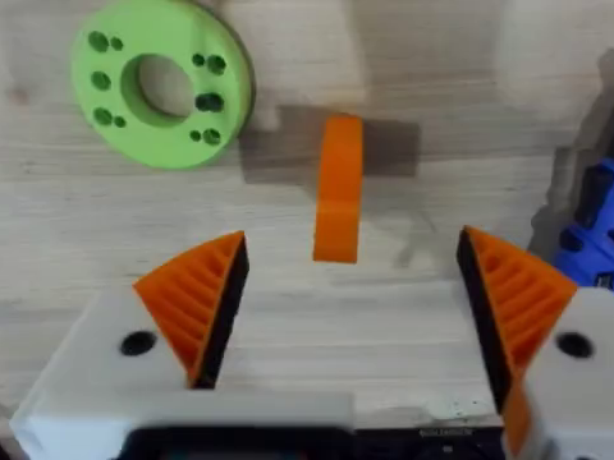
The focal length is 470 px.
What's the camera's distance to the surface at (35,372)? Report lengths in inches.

15.5

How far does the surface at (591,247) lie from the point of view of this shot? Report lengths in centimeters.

24.7

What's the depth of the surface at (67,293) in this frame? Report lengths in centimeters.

34.7

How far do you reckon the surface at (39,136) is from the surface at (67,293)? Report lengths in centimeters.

11.8

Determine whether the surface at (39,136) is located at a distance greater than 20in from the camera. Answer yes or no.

No

